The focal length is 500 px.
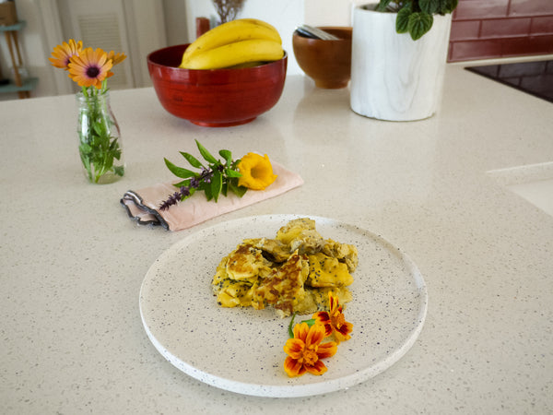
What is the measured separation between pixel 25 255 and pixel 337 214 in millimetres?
448

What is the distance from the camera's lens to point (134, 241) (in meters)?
0.71

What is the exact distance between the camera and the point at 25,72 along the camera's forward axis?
3.29 metres

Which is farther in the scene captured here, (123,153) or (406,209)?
(123,153)

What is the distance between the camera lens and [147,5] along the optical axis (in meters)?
3.42

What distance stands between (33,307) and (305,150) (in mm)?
594

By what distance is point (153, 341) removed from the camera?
0.50 metres

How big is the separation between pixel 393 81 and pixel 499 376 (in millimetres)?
759

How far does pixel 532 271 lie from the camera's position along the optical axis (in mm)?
617

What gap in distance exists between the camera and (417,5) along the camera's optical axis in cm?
104

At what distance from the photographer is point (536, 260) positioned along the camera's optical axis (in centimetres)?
64

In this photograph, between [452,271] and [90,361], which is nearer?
[90,361]

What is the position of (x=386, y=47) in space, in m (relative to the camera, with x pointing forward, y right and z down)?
(1.06, 0.23, -0.34)

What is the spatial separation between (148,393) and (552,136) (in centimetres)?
94

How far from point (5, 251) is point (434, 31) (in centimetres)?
90

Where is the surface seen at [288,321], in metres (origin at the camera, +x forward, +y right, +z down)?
(0.53, 0.01, 0.12)

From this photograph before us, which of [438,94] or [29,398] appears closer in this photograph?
[29,398]

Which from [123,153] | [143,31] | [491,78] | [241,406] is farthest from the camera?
[143,31]

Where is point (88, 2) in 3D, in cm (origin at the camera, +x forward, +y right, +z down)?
(336, -126, -138)

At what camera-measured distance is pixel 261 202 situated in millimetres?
811

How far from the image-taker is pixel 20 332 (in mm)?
542

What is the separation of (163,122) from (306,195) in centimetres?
50

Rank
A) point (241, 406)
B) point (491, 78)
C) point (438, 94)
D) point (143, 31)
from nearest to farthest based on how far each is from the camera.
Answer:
point (241, 406) < point (438, 94) < point (491, 78) < point (143, 31)
